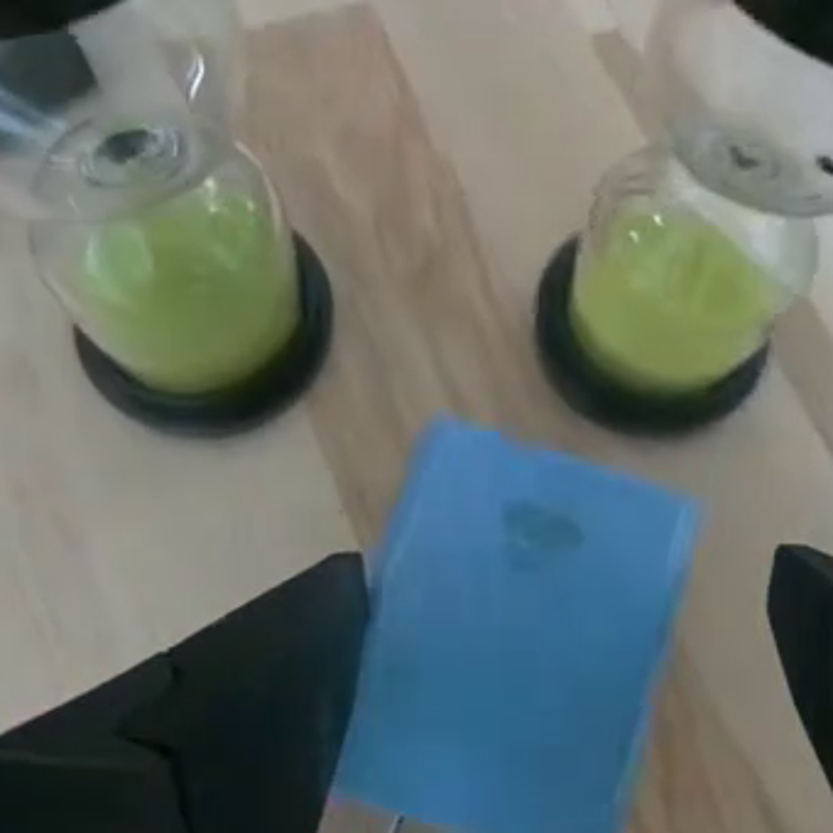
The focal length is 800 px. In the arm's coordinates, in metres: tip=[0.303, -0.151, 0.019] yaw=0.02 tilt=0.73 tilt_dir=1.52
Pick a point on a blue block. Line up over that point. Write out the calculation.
Blue block: pixel (513, 623)
Going straight down, the gripper lands at: (553, 622)
Offset right in the picture ≈ -0.008 m
Offset up in the picture ≈ -0.003 m
Picture right, in the arm's axes = (cos(yaw), sin(yaw)) = (cos(0.02), sin(0.02)) = (1.000, 0.020)
Picture up, in the arm's axes = (-sin(yaw), cos(yaw)) = (-0.020, 1.000)
Move = offset right × picture right + offset up × picture up = -0.008 × (1.000, 0.020) + (-0.003) × (-0.020, 1.000) = (-0.008, -0.003) m
Target = tip + move = (0.303, -0.151) + (-0.008, -0.003) = (0.295, -0.154) m
Distance to move = √((-0.008)² + (-0.003)²) = 0.009 m
Lined up to begin with (within 0.02 m)? 0.009 < 0.02, so yes
